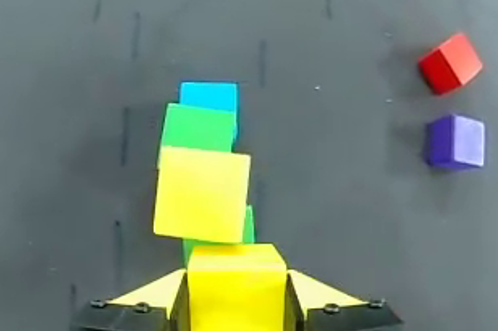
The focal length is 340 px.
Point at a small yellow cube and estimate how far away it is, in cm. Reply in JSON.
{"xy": [204, 183], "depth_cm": 11.3}
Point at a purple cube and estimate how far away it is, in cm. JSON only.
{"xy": [455, 138], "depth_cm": 18.0}
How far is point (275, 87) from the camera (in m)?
0.210
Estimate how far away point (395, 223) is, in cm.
20.1
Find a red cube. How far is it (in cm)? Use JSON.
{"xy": [451, 65], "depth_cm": 18.6}
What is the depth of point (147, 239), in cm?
19.4
